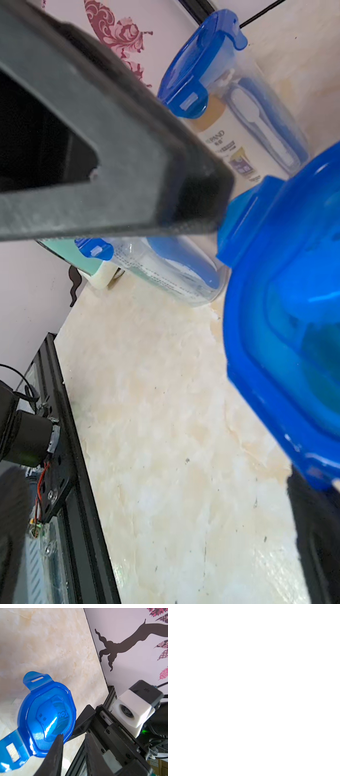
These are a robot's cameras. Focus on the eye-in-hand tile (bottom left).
The blue lid located at (x=46, y=718) sits 4 cm from the gripper's fingertips.
